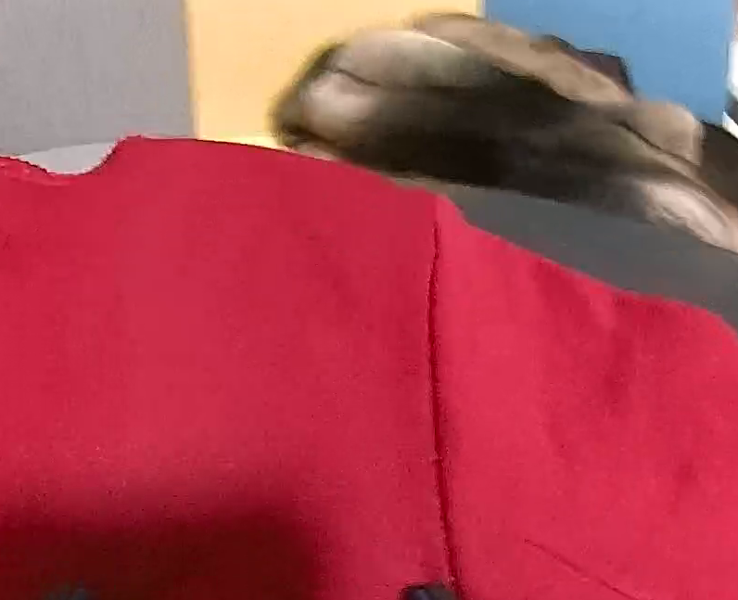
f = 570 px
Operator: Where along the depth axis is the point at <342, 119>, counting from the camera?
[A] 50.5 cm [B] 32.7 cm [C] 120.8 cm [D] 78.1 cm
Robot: A
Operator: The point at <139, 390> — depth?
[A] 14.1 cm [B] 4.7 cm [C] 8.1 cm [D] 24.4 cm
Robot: A
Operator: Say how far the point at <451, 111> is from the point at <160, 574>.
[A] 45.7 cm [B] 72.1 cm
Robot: A
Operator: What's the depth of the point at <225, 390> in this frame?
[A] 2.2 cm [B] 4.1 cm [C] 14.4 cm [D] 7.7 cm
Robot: C
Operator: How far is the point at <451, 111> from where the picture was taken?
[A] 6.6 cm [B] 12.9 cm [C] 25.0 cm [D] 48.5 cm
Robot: D
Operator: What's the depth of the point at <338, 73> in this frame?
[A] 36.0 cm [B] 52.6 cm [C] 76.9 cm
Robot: B
